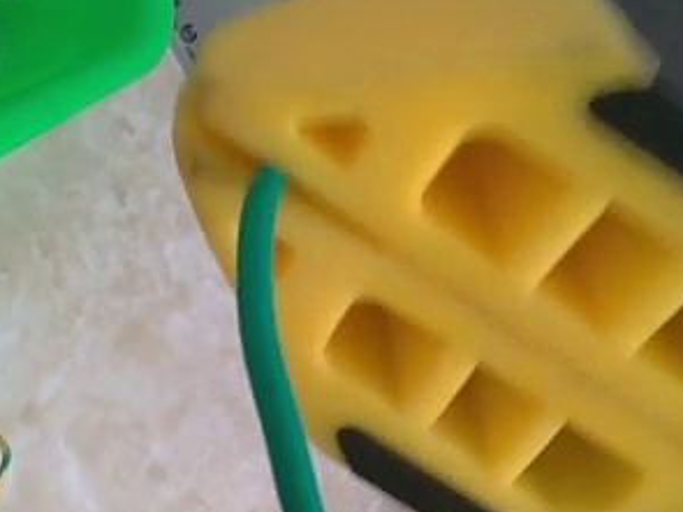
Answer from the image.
In camera coordinates, the spot at (123,350) has a depth of 48 centimetres.
The z-distance from the camera to the spot at (443,209) is 8 centimetres.
The scene depth at the spot at (642,496) is 9 centimetres.
The actual distance between the spot at (454,353) and the spot at (19,163) is close to 43 centimetres.
Between the spot at (454,353) and the spot at (19,163), the object deeper in the scene is the spot at (19,163).
In camera coordinates, the spot at (654,480) has a depth of 9 centimetres.
From the look of it, the spot at (429,235) is 8 centimetres from the camera.
The real-world distance between the spot at (642,496) and the spot at (123,350) is approximately 42 centimetres.
